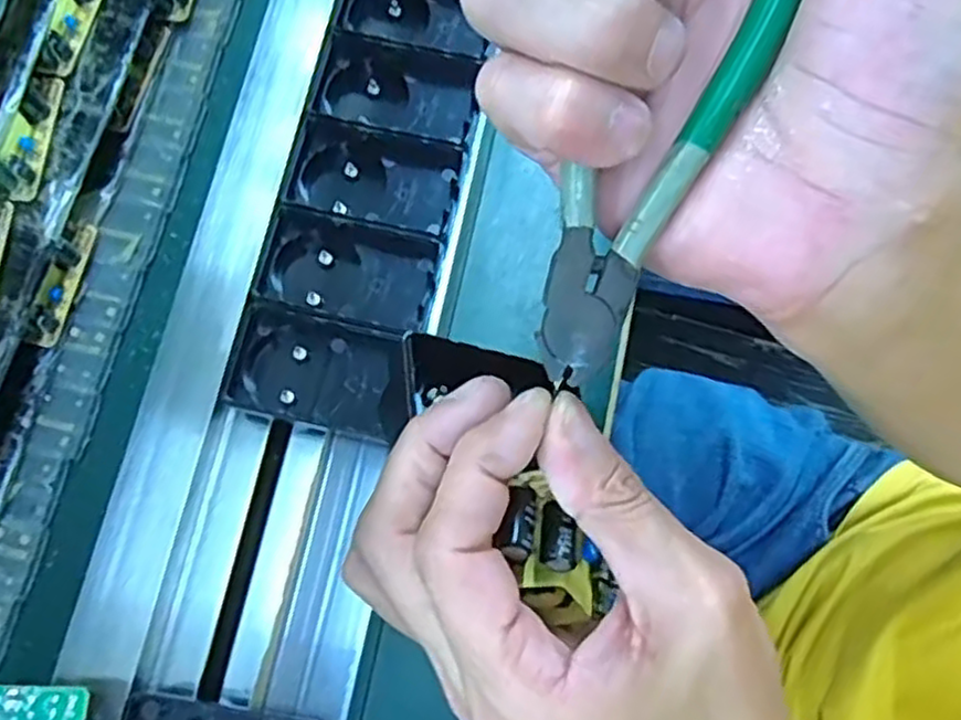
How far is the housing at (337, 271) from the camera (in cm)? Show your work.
Edge pixels: (267, 252), (434, 290)
True size ~ 7.1 cm
Size in the image = sqrt((434 - 267)**2 + (290 - 252)**2) = 171 px
Focal length ~ 770 px
Distance = focal length * true size / size in the image = 770 * 7.1 / 171 = 32.0 cm
